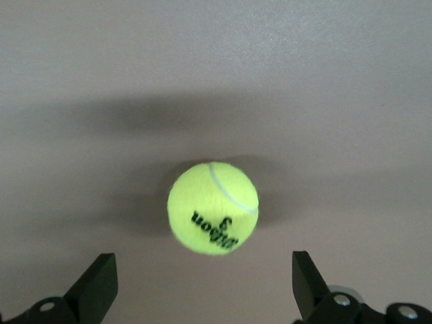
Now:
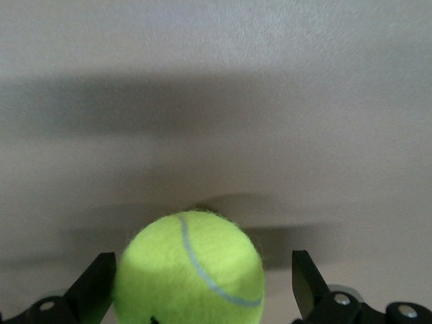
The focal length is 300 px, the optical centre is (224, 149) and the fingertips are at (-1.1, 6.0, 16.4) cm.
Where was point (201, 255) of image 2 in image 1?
[222, 181]
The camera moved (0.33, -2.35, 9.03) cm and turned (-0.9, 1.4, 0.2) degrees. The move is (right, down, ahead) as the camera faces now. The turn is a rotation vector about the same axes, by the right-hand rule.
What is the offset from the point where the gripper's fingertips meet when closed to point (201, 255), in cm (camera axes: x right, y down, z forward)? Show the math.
Match in image 1: (222, 181)
Lens distortion: small
Without the rotation = (222, 181) rotated by (0.9, -1.4, -0.2) degrees = (215, 176)
Disparity in y = 176 − 255 = -79 px
Pixels from centre = 176 − 149 = 27 px
Depth = (focal length × move down − pixels from centre × move ahead) ÷ disparity = (300 × (-2.35) − 27 × 9.03) ÷ (-79) = (-705 − 243.81) ÷ (-79) = -948.81 ÷ (-79) = 12.0 cm
Right of the camera = (x − centre x) × depth ÷ focal length = (201 − 224) × 12.0 ÷ 300 = -0.9 cm
Down from the camera = (y − centre y) × depth ÷ focal length = (255 − 149) × 12.0 ÷ 300 = 4.2 cm
Offset = (right, down, depth) − fingertips = (-0.9, 4.2, 12.0) − (-1.1, 6.0, 16.4) = (0.2, -1.8, -4.4) cm
Between the fingers? no
